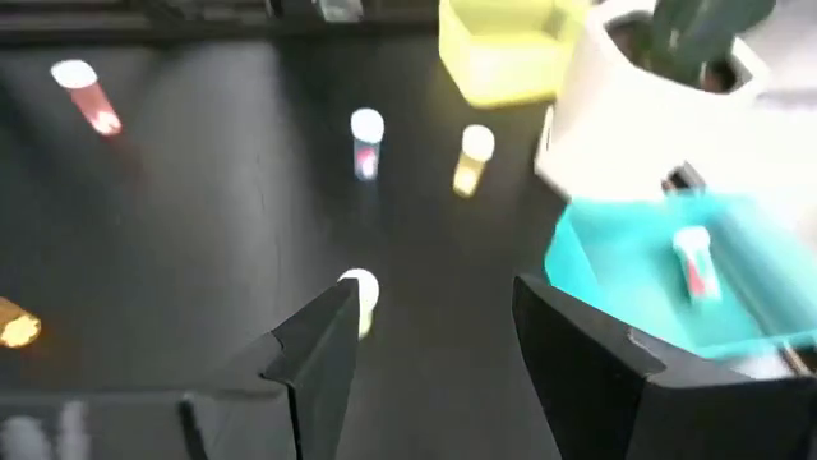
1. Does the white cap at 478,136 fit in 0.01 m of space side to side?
No.
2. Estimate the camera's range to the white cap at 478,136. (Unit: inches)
Roughly 13.6 in.
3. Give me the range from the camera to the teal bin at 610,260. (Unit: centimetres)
Roughly 36.2 cm.
